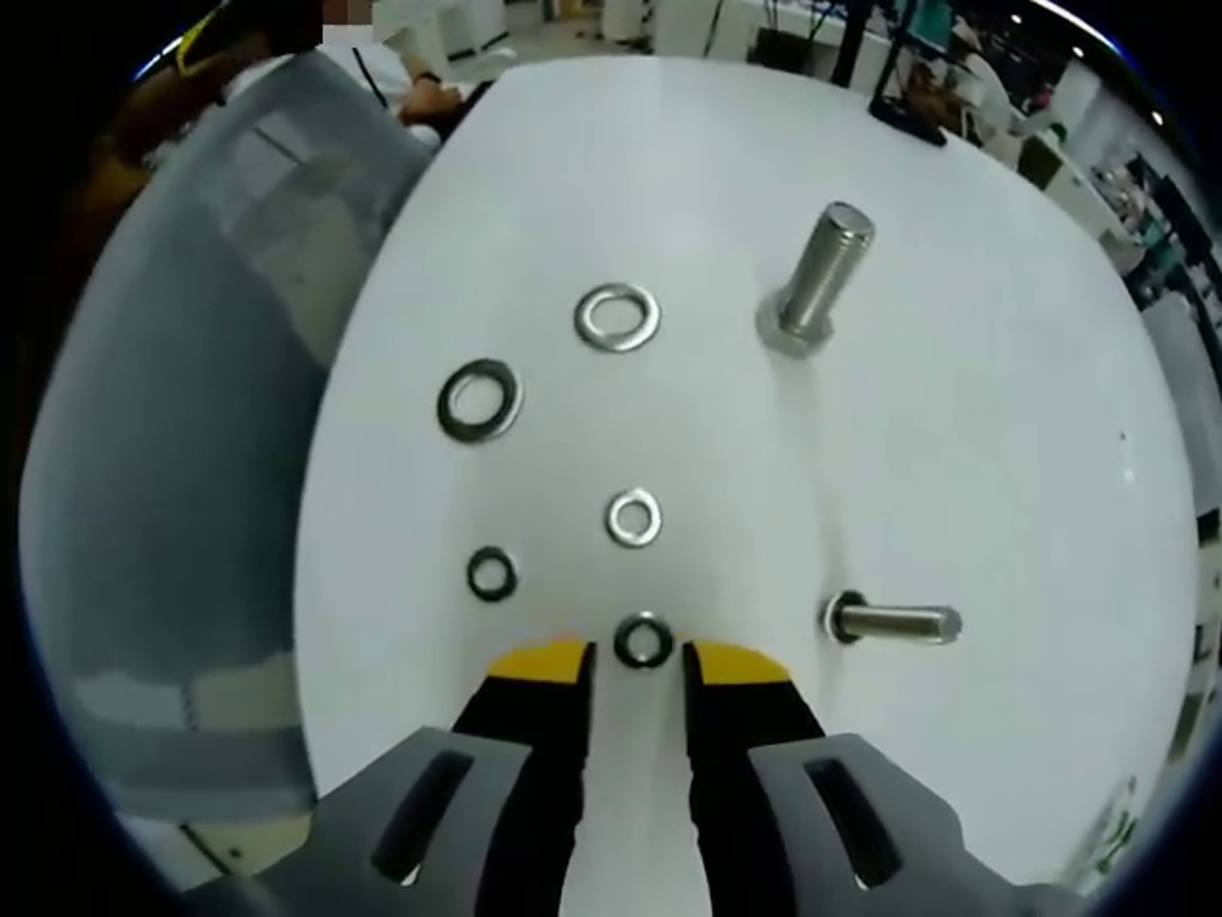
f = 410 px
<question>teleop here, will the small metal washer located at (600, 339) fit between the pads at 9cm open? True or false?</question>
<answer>true</answer>
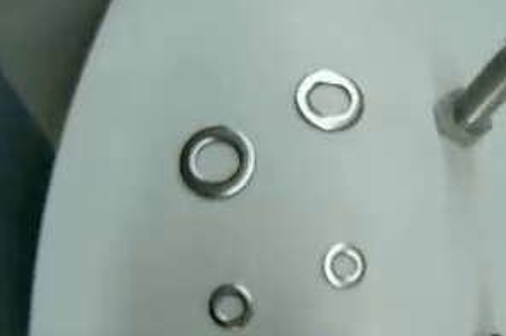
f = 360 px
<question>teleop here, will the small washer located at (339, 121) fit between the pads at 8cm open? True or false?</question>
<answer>true</answer>
